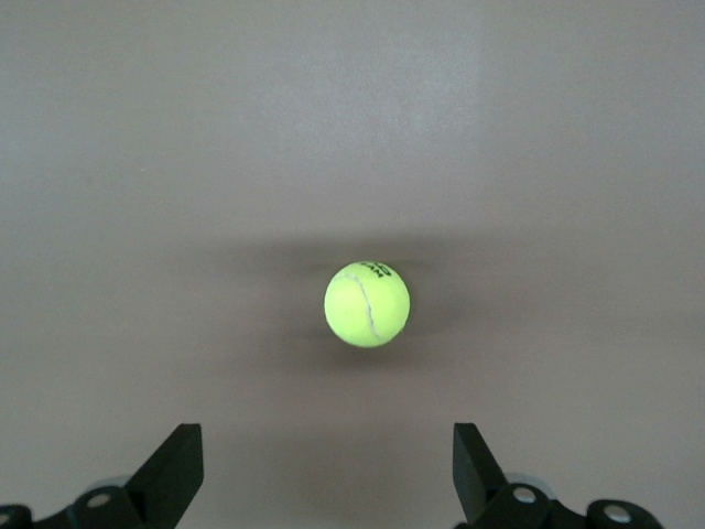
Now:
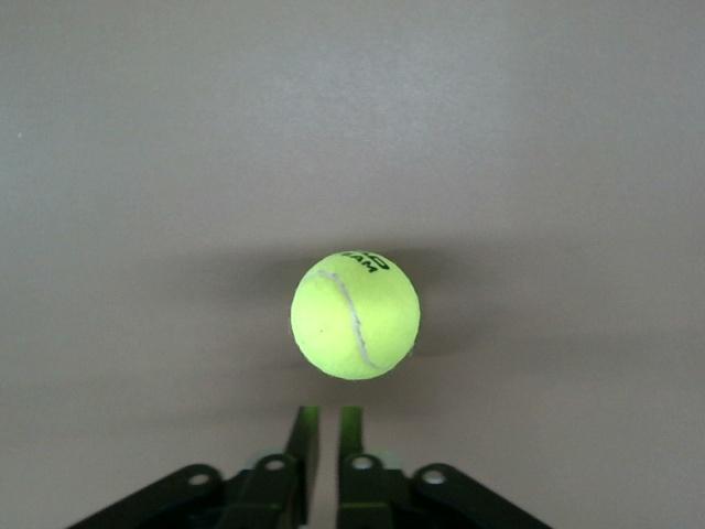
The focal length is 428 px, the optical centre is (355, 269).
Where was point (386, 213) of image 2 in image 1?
[390, 235]
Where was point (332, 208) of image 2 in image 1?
[353, 231]
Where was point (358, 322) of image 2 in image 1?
[370, 308]
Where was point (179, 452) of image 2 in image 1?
[237, 395]
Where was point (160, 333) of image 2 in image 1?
[230, 311]
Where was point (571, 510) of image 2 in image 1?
[512, 448]
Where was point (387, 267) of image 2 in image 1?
[389, 274]
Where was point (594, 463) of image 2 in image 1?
[529, 415]
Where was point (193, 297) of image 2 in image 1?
[254, 287]
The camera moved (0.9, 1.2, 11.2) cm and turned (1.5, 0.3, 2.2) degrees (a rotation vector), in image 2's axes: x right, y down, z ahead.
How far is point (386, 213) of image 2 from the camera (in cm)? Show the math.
Same point in image 1: (390, 235)
Lens distortion: small
With the camera's turn undone = (390, 235) rotated by (-1.5, -0.3, -2.2) degrees = (387, 245)
Shift in y = 245 - 213 = 32 px
Pixels from centre = 245 - 269 = -24 px
Depth = (focal length × move down - pixels from centre × move ahead) / shift = (428 × 1.2 - (-24) × 11.2) / 32 = (513.6 - (-268.8)) / 32 = 782.4 / 32 = 24.4 cm
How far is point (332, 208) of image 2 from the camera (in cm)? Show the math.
Same point in image 1: (353, 231)
Lens distortion: small
With the camera's turn undone = (353, 231) rotated by (-1.5, -0.3, -2.2) degrees = (350, 242)
Shift in y = 242 - 208 = 34 px
Pixels from centre = 242 - 269 = -27 px
Depth = (focal length × move down - pixels from centre × move ahead) / shift = (428 × 1.2 - (-27) × 11.2) / 34 = (513.6 - (-302.4)) / 34 = 816 / 34 = 24.0 cm
